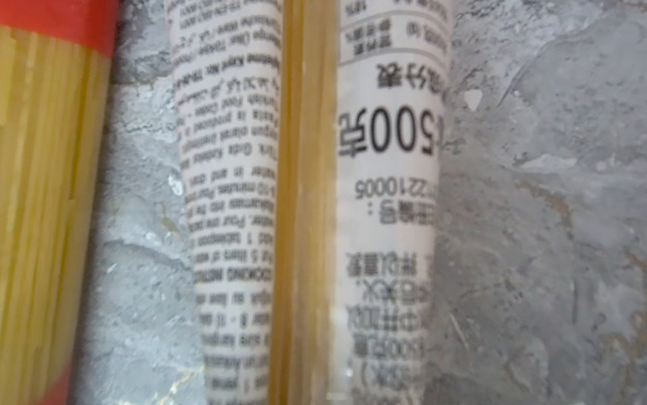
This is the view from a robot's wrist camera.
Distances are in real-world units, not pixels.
what is distance between pixel x=539, y=10 and pixel x=17, y=299
Round it. Tell me briefly.
Straight-line distance, pixel x=539, y=10 to pixel x=17, y=299: 17 cm.
Which is nearer to the camera, would you say: pixel x=18, y=125 or pixel x=274, y=11? Answer in a sentence.
Of pixel x=18, y=125 and pixel x=274, y=11, the one in front from the camera's view is pixel x=274, y=11.
In this picture, how far from the camera is pixel x=573, y=53? Round it. Answer in a sentence.
Seen from the camera, pixel x=573, y=53 lies at a depth of 12 cm.
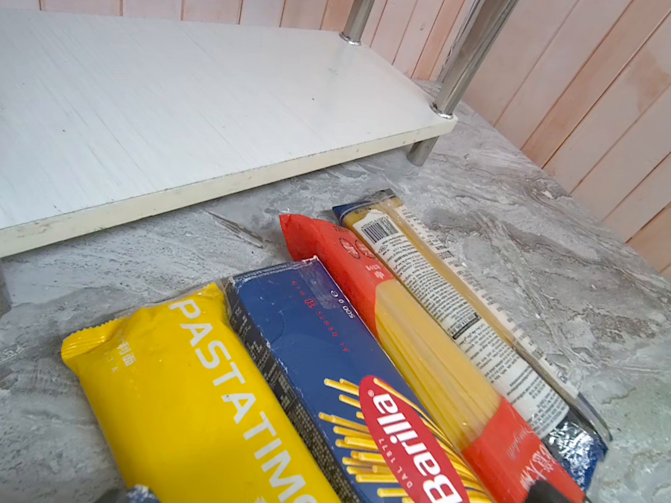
what is distance between pixel x=425, y=149 and pixel x=12, y=359
Round it. Tell me briefly.
Straight-line distance, pixel x=425, y=149 to pixel x=12, y=359: 45 cm.
Which is nearer to the camera, would you say: pixel x=314, y=196 or pixel x=12, y=359? Answer in a sentence.
Of pixel x=314, y=196 and pixel x=12, y=359, the one in front from the camera's view is pixel x=12, y=359.
In this picture, how far from the camera is pixel x=7, y=418? Round it. Answer in a sentence.
Seen from the camera, pixel x=7, y=418 lies at a depth of 18 cm.
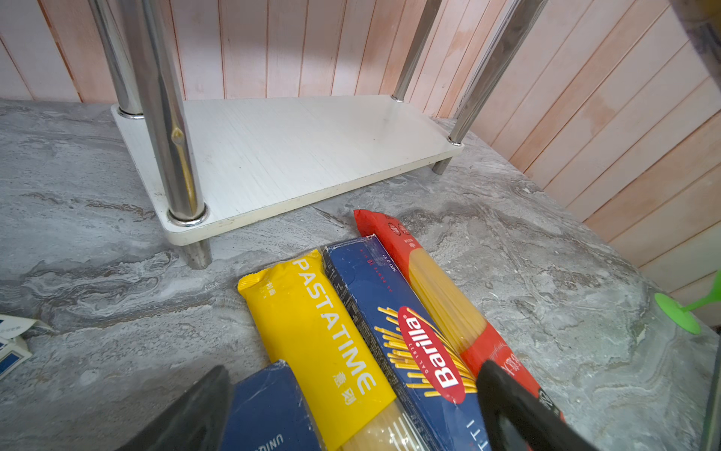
what is distance between pixel x=609, y=117 and pixel x=589, y=50
Round it. Tell me briefly.
Straight-line distance, pixel x=609, y=117 to pixel x=589, y=50: 15 cm.
Which is nearer to the camera, would you say: pixel x=442, y=152 or pixel x=137, y=380? Answer in a sentence.
Of pixel x=442, y=152 and pixel x=137, y=380, the one in front from the camera's view is pixel x=137, y=380.
In this picture, how far from the camera is pixel x=589, y=50? Round it. Answer in a sentence.
Seen from the camera, pixel x=589, y=50 lies at a depth of 57 cm.
